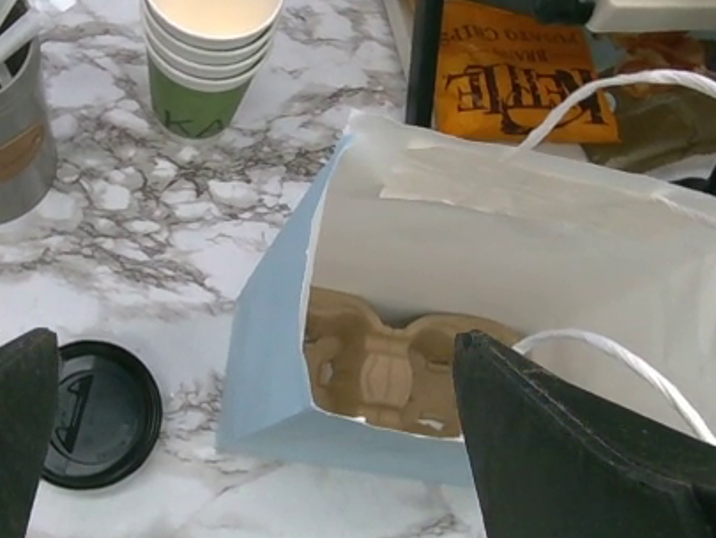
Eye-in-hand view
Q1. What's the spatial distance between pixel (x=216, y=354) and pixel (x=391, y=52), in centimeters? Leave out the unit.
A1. 32.4

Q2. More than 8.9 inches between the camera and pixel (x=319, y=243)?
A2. Yes.

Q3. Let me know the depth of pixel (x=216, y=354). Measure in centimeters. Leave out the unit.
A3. 49.3

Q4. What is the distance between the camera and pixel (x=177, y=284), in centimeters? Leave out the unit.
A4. 50.1

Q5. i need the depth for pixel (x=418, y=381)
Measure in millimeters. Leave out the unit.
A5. 497

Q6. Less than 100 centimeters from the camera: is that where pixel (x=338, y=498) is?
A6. Yes.

